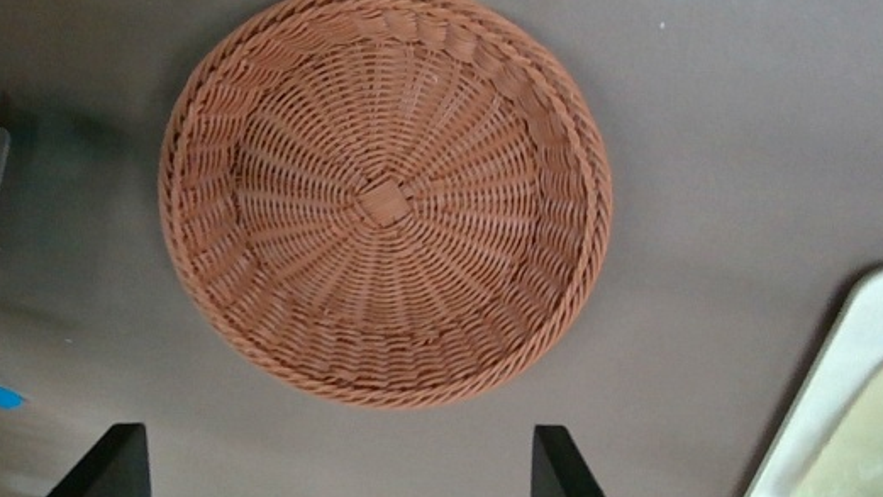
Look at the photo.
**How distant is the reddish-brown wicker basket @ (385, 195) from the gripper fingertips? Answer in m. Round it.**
0.31 m

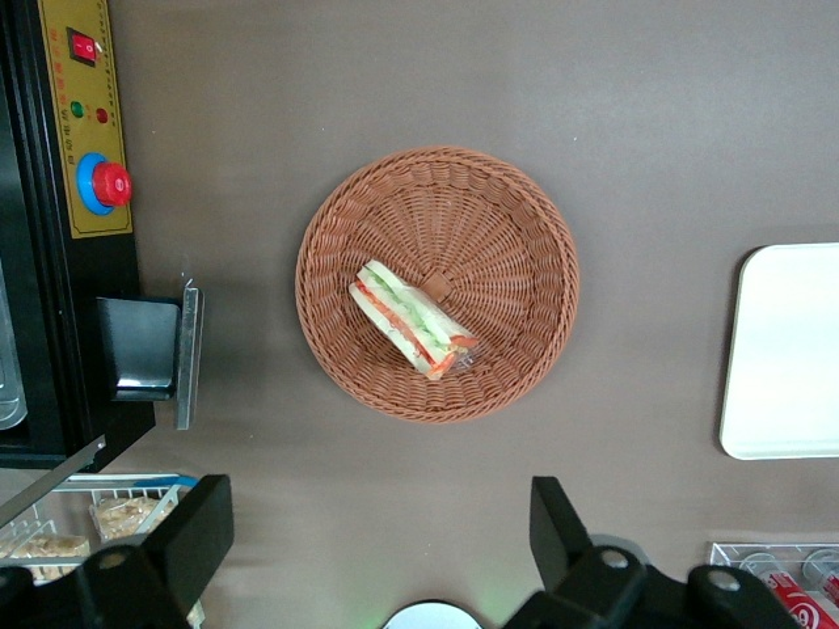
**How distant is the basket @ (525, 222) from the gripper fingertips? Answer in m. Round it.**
0.42 m

